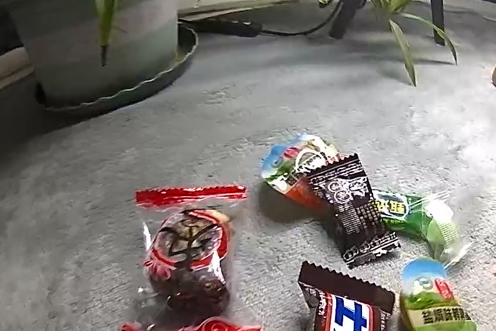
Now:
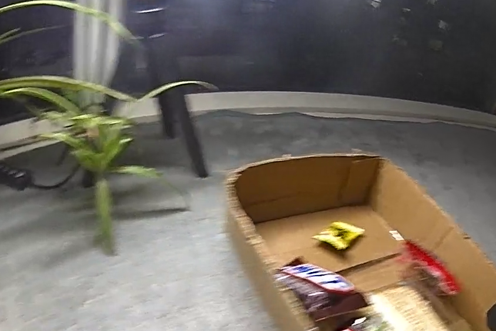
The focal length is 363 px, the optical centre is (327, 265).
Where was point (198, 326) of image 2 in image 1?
out of view
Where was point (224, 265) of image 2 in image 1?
out of view
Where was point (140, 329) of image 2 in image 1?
[481, 139]
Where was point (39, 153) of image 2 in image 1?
[254, 15]
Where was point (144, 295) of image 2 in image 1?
[466, 116]
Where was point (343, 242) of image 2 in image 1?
out of view
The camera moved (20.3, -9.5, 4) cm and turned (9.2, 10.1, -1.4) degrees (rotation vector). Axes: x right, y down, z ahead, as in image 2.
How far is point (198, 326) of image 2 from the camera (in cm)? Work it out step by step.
Match in image 1: out of view, so can't triangulate
Depth by eye ≈ 24.5 cm
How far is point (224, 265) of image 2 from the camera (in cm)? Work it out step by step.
Match in image 1: out of view, so can't triangulate
Depth by eye ≈ 28.8 cm
